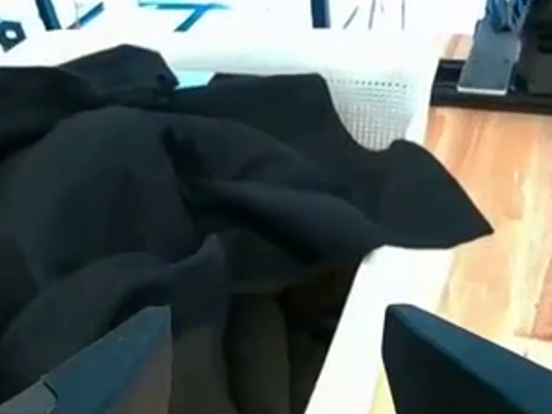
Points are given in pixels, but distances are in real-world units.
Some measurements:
Any idea how far point (39, 129) is from point (43, 84)?
Answer: Approx. 25mm.
Can you estimate how far point (60, 400) is from point (545, 270)?
Answer: Approx. 522mm.
Say how far point (512, 301) is from point (495, 297).
Answer: Approx. 13mm.
I need to know: is point (39, 129) nearer the camera than point (512, 301) is? (Y/N)
Answer: Y.
Tell me how much more distant point (536, 318) is than point (43, 84).
Answer: Approx. 207mm.
Find the distance between point (545, 270) and the camera.
Answer: Approx. 524mm.
Work out how far point (495, 297) is from the camera's viewpoint.
Answer: Approx. 506mm.
What depth would a depth sensor at the camera report for point (60, 400)?
Answer: Approx. 66mm.
